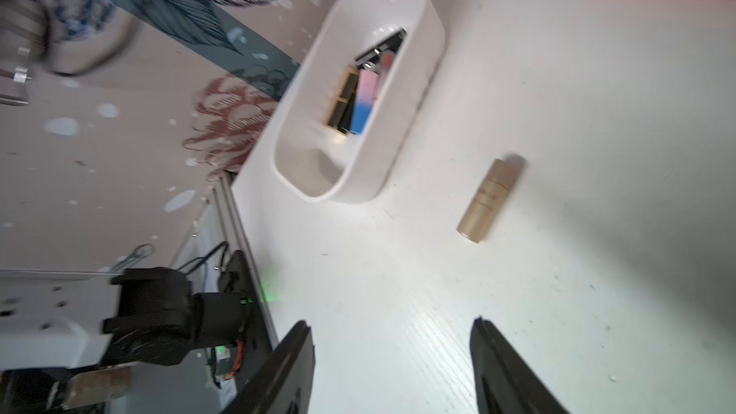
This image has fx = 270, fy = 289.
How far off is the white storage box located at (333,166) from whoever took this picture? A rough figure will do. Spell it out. Thirty-seven centimetres
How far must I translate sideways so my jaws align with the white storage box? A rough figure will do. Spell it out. Left by eight centimetres
